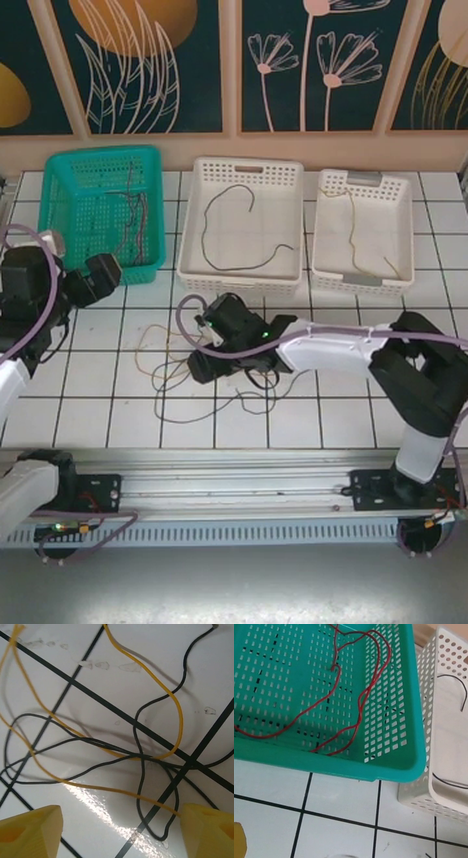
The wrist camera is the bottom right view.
1. How far back from the lens is the teal basket at <320, 760>?
A) 20.9 centimetres B) 13.8 centimetres C) 31.6 centimetres
A) 20.9 centimetres
2. Sighting down the gripper, is the teal basket at <320, 760> within 2 centimetres of that line?
A) No B) Yes
A) No
